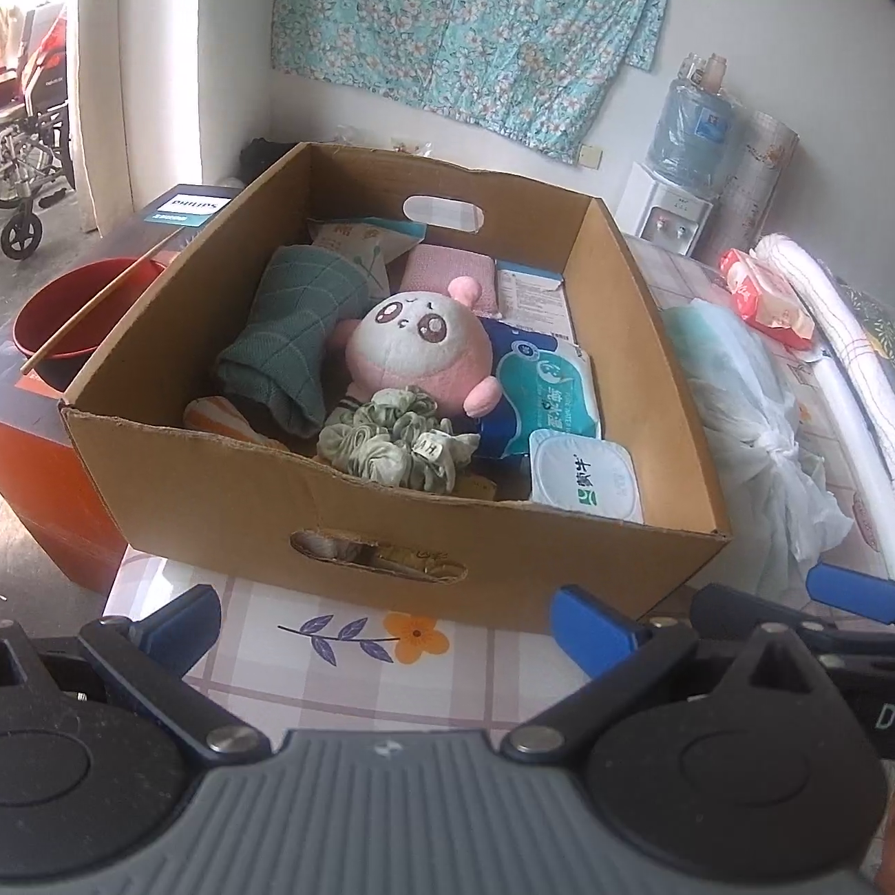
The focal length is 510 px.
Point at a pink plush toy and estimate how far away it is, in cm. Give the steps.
Pixel: (425, 340)
Endpoints: (350, 371), (489, 342)
Span in the image = sqrt((489 - 350)^2 + (371 - 342)^2) = 142 px
Actual span: about 8.9 cm
Distance from the camera = focal length * actual span / span in the image = 510 * 8.9 / 142 = 32.0 cm
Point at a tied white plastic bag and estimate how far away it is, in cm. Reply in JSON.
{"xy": [785, 520], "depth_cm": 26.9}
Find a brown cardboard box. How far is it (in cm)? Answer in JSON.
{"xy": [211, 501], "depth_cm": 19.7}
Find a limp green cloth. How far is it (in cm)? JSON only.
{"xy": [310, 290], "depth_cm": 32.7}
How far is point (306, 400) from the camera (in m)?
0.300
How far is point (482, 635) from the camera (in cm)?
26.6
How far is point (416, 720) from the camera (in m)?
0.236
